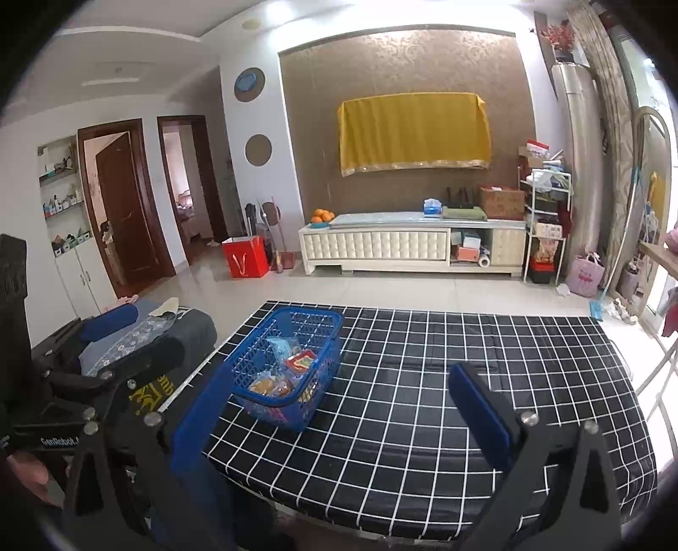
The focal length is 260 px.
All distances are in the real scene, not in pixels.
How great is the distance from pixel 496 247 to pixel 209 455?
195.8cm

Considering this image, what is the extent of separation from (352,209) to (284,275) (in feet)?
2.714

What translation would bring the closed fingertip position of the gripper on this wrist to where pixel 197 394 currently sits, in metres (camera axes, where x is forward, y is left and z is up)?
(-0.042, 0.059, -0.006)

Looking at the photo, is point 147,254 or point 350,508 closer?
point 350,508

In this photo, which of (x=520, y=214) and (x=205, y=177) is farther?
(x=205, y=177)

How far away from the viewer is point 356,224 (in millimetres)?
1873

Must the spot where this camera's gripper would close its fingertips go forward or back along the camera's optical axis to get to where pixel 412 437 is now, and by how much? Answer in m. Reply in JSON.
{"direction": "forward", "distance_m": 0.268}

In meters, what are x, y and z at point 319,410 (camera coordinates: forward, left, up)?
(0.482, 0.042, -0.247)

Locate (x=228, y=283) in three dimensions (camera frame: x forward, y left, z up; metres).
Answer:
(2.290, 1.057, 0.050)

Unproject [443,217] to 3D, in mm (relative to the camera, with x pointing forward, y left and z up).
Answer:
(1694, -728, 508)

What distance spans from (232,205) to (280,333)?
341.7 centimetres

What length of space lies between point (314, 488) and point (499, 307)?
150.2cm

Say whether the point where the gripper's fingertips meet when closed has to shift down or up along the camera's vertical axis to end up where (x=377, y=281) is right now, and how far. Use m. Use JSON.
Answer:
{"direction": "up", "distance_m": 0.088}

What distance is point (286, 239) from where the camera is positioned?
247.7 centimetres

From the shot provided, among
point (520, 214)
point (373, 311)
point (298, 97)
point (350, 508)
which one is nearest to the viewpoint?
point (350, 508)

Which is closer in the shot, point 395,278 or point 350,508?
point 350,508

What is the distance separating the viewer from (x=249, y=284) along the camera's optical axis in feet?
7.147

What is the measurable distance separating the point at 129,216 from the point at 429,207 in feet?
11.321

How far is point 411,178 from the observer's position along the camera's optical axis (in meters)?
1.896

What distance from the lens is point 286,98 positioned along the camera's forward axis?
1.832 metres

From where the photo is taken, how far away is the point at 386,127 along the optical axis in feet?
5.524

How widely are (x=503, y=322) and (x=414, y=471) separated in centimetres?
49.0

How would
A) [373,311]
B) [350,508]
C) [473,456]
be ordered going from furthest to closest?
[373,311]
[473,456]
[350,508]

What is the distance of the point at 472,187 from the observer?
1762 mm

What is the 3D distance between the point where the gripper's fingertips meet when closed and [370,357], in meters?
0.498

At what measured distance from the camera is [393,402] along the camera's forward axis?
0.478 meters

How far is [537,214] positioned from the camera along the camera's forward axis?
1.366 meters
